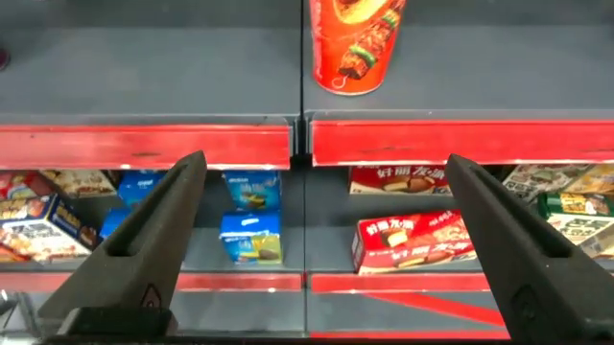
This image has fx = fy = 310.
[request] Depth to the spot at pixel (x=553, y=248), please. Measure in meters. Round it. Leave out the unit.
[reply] 0.08
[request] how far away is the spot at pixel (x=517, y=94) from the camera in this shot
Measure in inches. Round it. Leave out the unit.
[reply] 11
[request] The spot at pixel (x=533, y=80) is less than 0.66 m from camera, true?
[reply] yes
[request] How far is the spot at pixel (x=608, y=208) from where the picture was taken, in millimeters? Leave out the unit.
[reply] 508
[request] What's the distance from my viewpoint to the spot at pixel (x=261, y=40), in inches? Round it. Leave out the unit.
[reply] 13
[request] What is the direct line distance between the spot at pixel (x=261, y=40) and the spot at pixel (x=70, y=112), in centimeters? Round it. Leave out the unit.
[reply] 19
